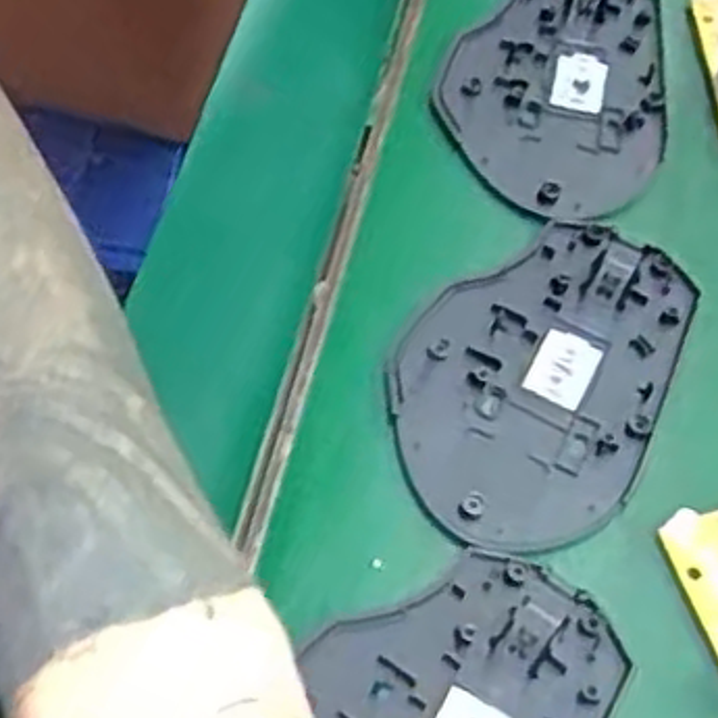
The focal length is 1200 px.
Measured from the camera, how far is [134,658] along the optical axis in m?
0.21

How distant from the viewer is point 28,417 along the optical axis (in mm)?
238

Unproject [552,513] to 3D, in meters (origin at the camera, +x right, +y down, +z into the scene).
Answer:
(0.051, 0.041, 0.320)

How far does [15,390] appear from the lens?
242mm

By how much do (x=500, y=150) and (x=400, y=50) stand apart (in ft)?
0.18

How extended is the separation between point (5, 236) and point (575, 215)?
0.18 m

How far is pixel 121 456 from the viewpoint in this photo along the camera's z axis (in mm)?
242

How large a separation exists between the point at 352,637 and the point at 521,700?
0.04 metres

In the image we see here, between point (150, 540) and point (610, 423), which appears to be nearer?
point (150, 540)

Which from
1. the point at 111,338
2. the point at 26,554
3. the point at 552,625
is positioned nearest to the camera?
the point at 26,554

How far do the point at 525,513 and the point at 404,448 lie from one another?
3.6cm

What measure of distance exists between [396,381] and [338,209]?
0.253 feet

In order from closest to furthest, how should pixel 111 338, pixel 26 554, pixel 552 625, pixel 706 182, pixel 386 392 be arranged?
pixel 26 554
pixel 111 338
pixel 552 625
pixel 386 392
pixel 706 182

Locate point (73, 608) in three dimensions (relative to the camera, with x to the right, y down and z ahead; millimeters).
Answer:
(-52, 46, 218)

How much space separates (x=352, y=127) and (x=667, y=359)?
126 millimetres

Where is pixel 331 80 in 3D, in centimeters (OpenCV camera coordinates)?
(-0.9, -9.4, 40.2)

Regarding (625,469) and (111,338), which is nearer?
(111,338)

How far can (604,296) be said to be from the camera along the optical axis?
35.6cm

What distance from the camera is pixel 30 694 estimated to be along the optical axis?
8.39 inches

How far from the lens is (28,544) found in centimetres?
22.4

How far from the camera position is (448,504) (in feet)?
1.04

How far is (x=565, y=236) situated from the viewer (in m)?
0.37
